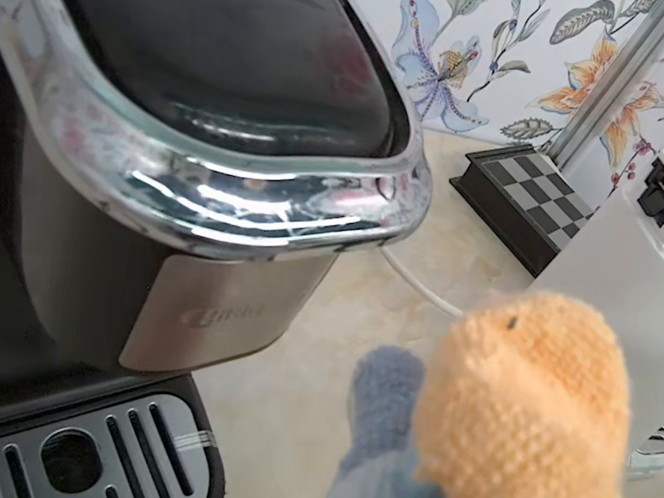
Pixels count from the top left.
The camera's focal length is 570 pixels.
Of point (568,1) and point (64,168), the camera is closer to point (64,168).
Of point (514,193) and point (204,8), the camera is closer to point (204,8).
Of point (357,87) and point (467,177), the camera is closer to point (357,87).
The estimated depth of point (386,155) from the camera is 0.150 m.
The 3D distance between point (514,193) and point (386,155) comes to 0.494 m.
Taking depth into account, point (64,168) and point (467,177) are 0.544 m apart.
